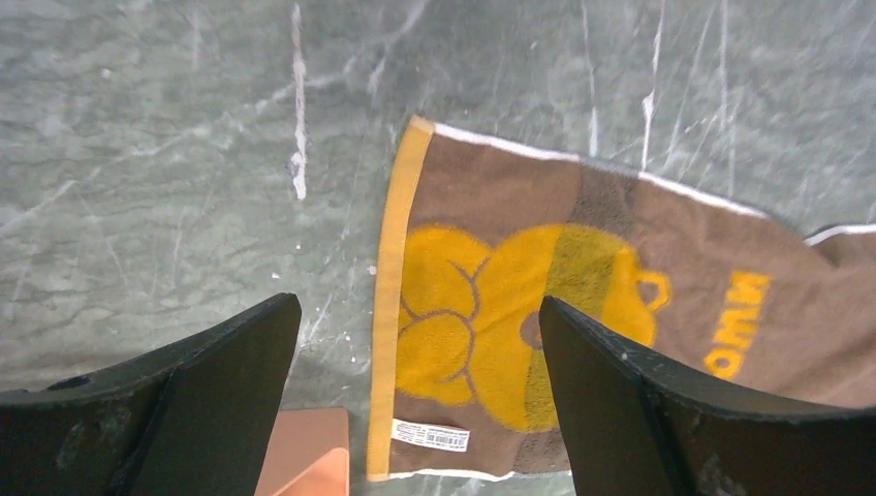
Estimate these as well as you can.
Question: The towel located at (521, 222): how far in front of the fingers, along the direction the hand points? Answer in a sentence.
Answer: Only counting the approach direction, the towel located at (521, 222) is forward of the fingertip plane by 12.0 cm.

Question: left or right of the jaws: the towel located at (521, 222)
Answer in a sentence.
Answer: To grasp the towel located at (521, 222), the jaws have to slide right.

